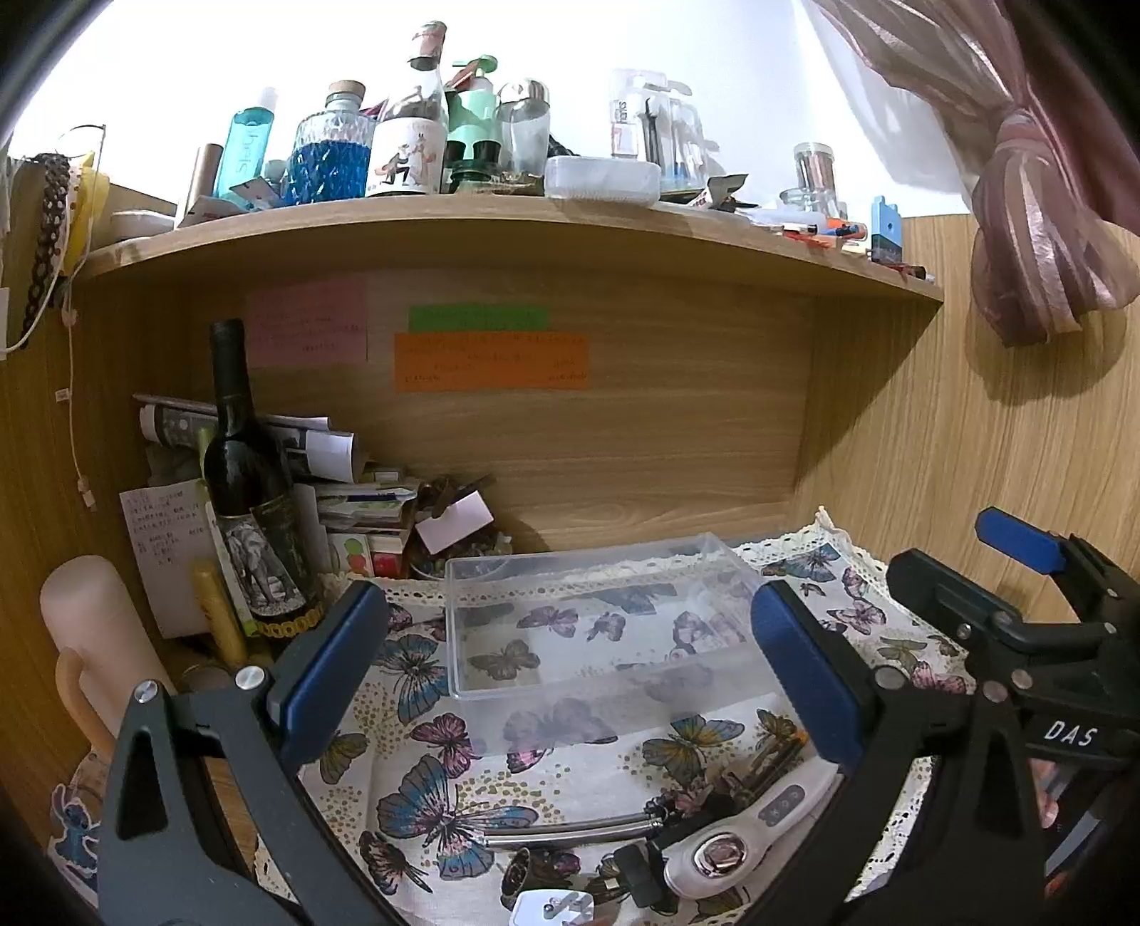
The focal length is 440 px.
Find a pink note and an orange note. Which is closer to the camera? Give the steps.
Pink note: at (311, 323), depth ≈ 38.4 cm
Orange note: at (433, 361), depth ≈ 43.1 cm
Compare the depths: 38.4 < 43.1
Closer to the camera: pink note
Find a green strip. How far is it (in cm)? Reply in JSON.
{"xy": [457, 316], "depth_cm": 42.3}
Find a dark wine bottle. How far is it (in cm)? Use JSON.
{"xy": [243, 464], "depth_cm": 24.5}
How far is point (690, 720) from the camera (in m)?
0.282
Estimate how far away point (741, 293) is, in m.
0.482
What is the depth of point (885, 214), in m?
0.324
